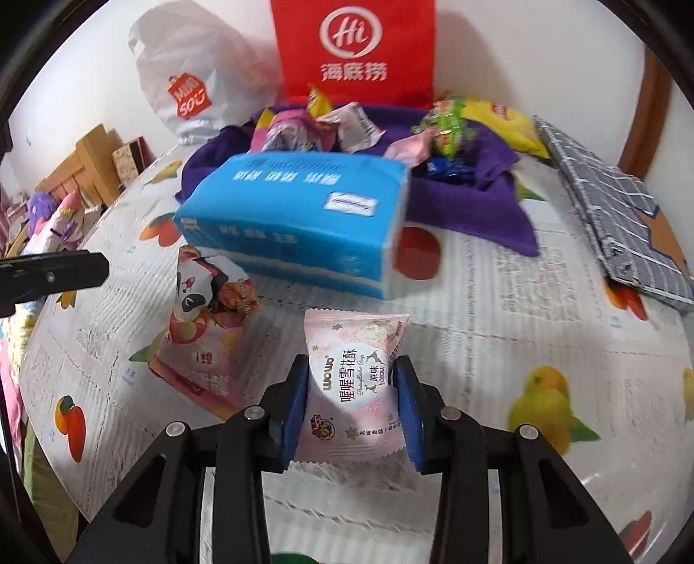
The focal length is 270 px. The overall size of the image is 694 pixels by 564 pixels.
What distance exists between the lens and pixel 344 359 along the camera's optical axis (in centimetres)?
10.5

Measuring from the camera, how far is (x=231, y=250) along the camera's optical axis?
0.168 m

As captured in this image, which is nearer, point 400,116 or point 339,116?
point 339,116

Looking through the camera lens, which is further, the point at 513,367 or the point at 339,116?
the point at 339,116

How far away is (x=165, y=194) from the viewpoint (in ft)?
0.931

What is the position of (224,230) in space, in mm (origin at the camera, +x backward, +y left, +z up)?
(-151, 81, 41)

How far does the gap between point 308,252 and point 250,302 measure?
0.140ft

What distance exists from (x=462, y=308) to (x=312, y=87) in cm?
31.0

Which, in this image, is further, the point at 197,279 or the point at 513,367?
the point at 513,367

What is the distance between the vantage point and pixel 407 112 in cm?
30.0

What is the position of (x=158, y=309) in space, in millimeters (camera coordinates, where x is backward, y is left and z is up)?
(-177, 159, -12)

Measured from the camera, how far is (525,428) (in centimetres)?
6.3

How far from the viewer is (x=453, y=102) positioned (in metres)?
0.193

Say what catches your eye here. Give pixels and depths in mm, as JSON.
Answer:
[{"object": "pale pink snowflake-crisp packet", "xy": [354, 373], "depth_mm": 100}]

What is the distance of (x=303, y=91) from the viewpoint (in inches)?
12.62

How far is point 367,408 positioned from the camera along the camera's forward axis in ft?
0.305

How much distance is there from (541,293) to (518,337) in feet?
0.157

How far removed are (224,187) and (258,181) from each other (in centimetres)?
2.7
